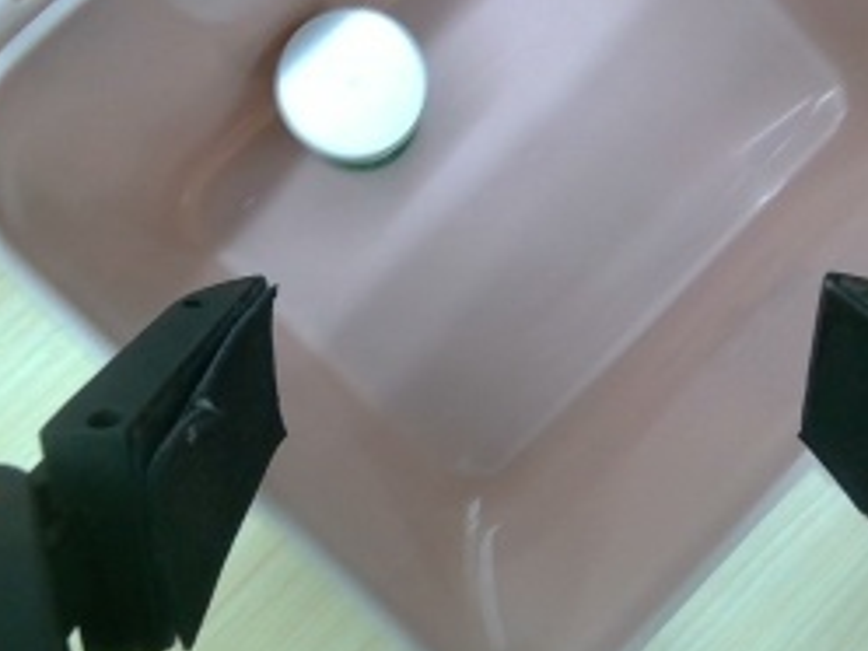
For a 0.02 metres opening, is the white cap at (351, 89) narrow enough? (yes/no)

no

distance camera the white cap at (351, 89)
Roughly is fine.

20 centimetres.

